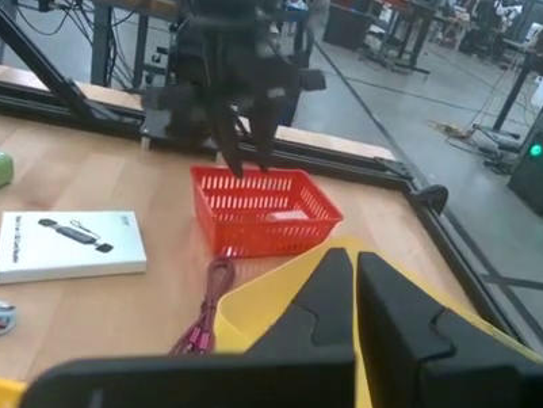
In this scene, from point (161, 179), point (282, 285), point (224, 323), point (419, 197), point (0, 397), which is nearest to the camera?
point (0, 397)

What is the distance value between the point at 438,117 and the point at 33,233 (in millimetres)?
5042

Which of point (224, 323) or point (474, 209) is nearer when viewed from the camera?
point (224, 323)

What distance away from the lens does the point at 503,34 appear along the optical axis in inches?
177.41

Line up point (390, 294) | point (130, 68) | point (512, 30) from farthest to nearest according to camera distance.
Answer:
point (512, 30)
point (130, 68)
point (390, 294)

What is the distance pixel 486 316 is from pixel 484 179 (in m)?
3.684

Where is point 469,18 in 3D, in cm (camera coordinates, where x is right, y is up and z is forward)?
(214.1, 201.0, 461.7)

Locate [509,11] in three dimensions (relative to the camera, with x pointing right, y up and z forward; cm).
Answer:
(249.2, 201.5, 441.1)

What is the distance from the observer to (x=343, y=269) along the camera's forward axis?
0.094m

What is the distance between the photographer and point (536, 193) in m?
3.462

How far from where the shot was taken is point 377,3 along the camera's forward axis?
488.1 centimetres

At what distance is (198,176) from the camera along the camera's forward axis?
513 mm

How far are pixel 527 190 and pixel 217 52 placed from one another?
151.79 inches

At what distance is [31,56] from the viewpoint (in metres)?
0.609

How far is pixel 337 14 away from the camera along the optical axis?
16.392ft

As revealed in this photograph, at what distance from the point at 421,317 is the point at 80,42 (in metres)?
2.350

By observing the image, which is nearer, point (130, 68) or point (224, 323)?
point (224, 323)

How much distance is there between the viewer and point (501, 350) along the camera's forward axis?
6.3 centimetres

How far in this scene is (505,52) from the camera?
4538 mm

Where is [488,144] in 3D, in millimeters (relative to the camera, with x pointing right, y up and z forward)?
(2210, 609, 4326)

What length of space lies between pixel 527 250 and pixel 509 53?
2.719 meters

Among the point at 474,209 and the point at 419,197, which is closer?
the point at 419,197

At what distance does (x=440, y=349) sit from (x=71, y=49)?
2.395 meters
